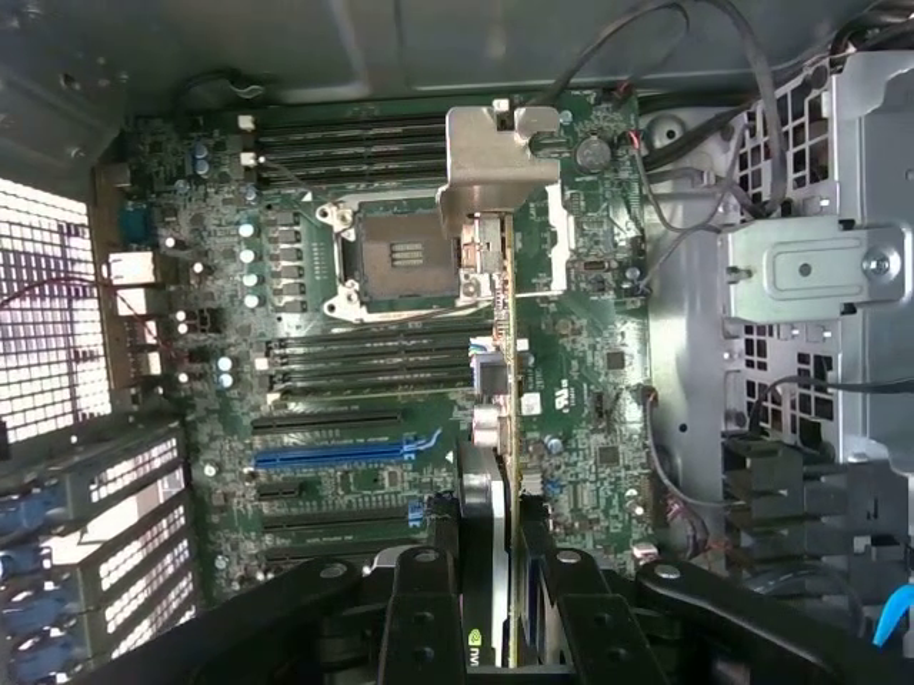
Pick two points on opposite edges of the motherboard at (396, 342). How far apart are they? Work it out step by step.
Physical size ≈ 30.0 cm
Edge pixels: (135, 362), (646, 324)
Size in pixels = √((646 − 135)² + (362 − 324)²) = 512 px
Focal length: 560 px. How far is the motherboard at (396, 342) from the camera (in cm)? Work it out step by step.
Depth = focal length × physical size / size in pixels = 560 × 30.0 / 512 = 32.8 cm
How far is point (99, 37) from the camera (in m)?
0.24
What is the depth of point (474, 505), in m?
0.14
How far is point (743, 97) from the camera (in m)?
0.34
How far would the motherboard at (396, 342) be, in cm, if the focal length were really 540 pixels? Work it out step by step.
Depth = focal length × physical size / size in pixels = 540 × 30.0 / 512 = 31.6 cm
